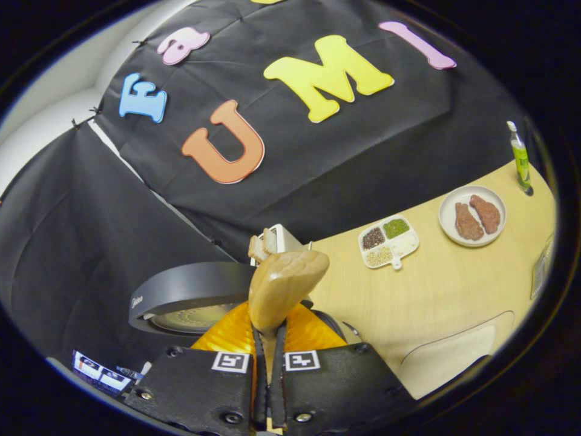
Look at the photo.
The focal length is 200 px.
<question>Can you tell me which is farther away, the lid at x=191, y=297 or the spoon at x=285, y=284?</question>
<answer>The lid</answer>
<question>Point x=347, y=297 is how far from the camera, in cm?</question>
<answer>45.6 centimeters</answer>
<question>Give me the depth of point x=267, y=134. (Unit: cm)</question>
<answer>58.7 centimeters</answer>
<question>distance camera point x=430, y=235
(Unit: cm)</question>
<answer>42.3 centimeters</answer>
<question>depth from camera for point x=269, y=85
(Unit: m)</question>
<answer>0.488 meters</answer>
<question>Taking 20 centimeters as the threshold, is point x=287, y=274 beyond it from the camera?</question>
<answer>No</answer>
